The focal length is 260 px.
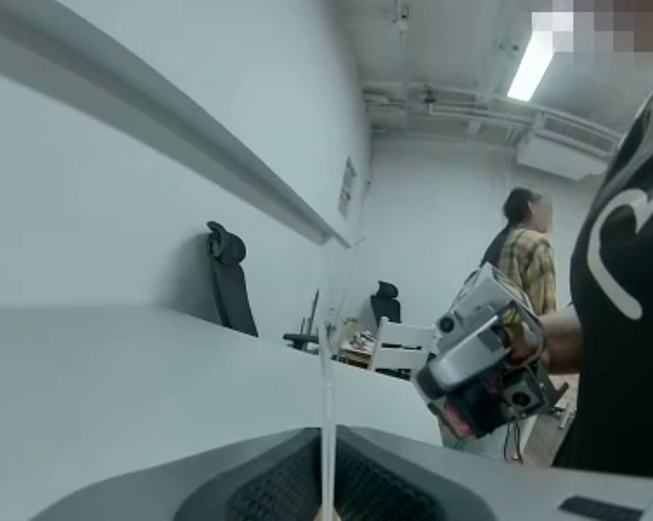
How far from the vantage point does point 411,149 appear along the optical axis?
2.999 metres

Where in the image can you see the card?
(329, 374)

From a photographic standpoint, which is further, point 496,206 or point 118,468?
point 496,206

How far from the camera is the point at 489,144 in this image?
278.7cm

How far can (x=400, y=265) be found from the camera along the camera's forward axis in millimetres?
2845

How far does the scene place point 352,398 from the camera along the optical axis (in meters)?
0.456

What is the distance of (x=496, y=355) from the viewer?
6.97 inches

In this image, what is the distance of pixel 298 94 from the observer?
1.373 meters

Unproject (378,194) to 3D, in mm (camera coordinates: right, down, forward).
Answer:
(594, -769, 3021)

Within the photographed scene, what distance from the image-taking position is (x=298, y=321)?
2.172m

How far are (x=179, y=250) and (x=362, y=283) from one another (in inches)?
86.54

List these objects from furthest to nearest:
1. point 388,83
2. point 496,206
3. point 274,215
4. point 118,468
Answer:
point 496,206 → point 388,83 → point 274,215 → point 118,468

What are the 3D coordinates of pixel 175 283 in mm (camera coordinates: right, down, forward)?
(-602, 74, 963)

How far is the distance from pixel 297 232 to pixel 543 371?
1819 millimetres

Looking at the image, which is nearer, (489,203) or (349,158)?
(349,158)

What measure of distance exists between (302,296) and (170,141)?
1.560m

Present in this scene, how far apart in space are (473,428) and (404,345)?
98.7 centimetres

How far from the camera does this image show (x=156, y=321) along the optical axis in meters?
0.689
